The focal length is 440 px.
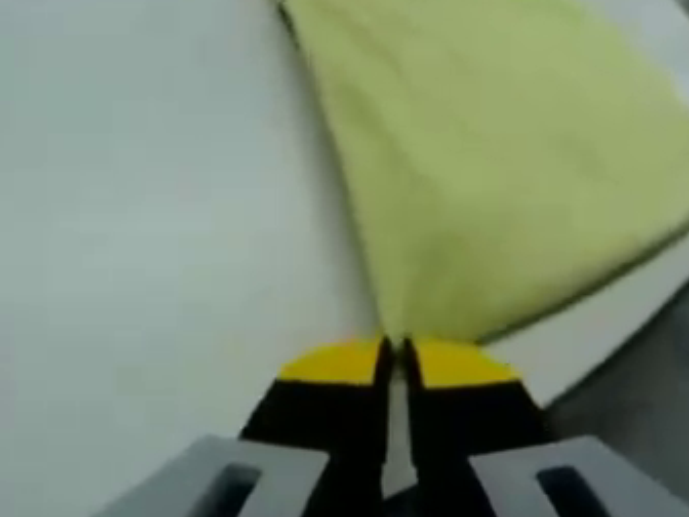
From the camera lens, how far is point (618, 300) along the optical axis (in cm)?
17.8

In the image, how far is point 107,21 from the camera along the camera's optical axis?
0.142m

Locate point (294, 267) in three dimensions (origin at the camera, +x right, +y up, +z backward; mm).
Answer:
(-15, -3, -135)

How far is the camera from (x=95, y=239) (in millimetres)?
116

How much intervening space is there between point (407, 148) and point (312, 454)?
0.118 m

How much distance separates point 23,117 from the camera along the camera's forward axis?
0.383 feet

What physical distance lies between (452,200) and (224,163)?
0.268 ft

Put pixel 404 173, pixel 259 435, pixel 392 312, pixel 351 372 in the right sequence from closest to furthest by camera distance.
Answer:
pixel 259 435
pixel 351 372
pixel 392 312
pixel 404 173

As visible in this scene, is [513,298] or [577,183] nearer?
[513,298]

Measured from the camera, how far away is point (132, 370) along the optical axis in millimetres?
107

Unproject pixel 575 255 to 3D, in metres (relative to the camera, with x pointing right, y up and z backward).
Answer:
(0.097, -0.003, -0.167)

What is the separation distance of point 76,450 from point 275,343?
0.068 metres

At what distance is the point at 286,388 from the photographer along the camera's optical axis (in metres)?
0.094

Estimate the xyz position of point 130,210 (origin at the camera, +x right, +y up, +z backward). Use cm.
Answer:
(-6.6, 1.2, -12.3)

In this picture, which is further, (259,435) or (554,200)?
(554,200)

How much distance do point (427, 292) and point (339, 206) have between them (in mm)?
41

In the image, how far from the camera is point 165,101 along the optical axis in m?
0.140

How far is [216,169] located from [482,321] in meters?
0.102

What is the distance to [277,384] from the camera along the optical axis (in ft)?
0.312

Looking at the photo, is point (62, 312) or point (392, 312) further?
point (392, 312)

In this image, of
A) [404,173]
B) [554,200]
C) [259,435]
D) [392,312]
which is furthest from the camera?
[554,200]

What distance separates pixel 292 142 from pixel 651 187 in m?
0.211

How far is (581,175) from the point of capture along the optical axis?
191mm
